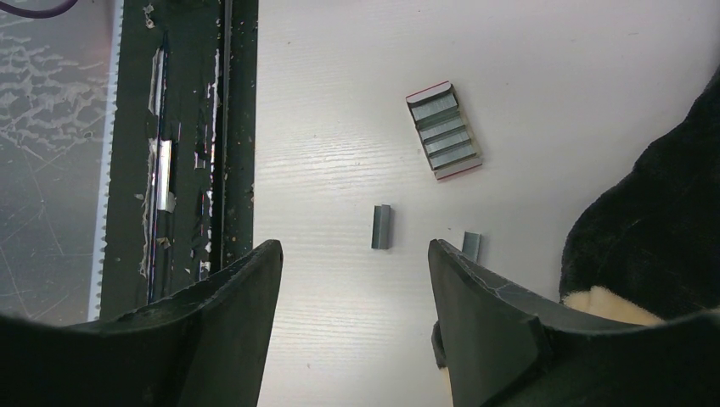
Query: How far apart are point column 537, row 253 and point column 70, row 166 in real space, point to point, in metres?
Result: approximately 0.452 m
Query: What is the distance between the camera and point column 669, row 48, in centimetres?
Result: approximately 28.4 cm
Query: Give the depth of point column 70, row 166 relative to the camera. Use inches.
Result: approximately 14.8 in
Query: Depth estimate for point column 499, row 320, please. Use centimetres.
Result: approximately 7.5 cm
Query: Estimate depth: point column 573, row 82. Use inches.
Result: approximately 11.6 in
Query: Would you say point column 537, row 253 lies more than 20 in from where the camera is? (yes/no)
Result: no
